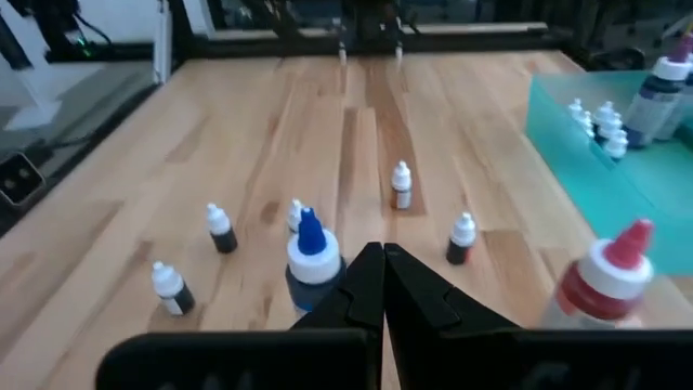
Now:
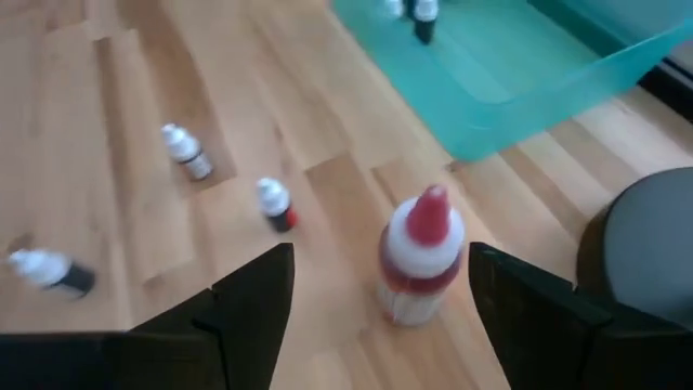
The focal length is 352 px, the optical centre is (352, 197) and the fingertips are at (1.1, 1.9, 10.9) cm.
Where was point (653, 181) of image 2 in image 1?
out of view
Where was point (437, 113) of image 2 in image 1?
[614, 221]
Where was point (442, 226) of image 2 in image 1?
[641, 254]
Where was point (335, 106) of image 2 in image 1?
[514, 196]
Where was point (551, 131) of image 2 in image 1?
out of view
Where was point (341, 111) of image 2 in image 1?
[519, 201]
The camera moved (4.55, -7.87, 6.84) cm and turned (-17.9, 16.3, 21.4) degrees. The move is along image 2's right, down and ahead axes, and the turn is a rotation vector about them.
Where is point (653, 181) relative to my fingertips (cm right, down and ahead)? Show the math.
In image 1: out of view, so can't triangulate
Depth ≈ 21.3 cm
Right of the camera ≈ 18.5 cm
Down from the camera ≈ -1.0 cm
Offset = (right, down, depth) − fingertips = (18.5, -1.0, 21.3) − (1.1, 1.9, 10.9) = (17.4, -2.9, 10.4) cm
Between the fingers? no
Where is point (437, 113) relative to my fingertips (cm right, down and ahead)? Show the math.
In image 1: (614, 221)
Lens distortion: small
Without the rotation = (614, 221) rotated by (17.9, -16.3, -21.4) degrees = (467, 43)
Parallax in y = 43 − 113 = -70 px
Pixels from centre = 43 − 197 = -154 px
Depth = (focal length × move down − pixels from centre × move ahead) / parallax = (352 × (-7.87) − (-154) × 6.84) / (-70) = (-2770.24 − (-1053.36)) / (-70) = -1716.88 / (-70) = 24.5 cm
Right of the camera = (x − centre x) × depth / focal length = (437 − 352) × 24.5 / 352 = 5.9 cm
Down from the camera = (y − centre y) × depth / focal length = (113 − 197) × 24.5 / 352 = -5.8 cm
Offset = (right, down, depth) − fingertips = (5.9, -5.8, 24.5) − (1.1, 1.9, 10.9) = (4.8, -7.7, 13.6) cm
Between the fingers? no
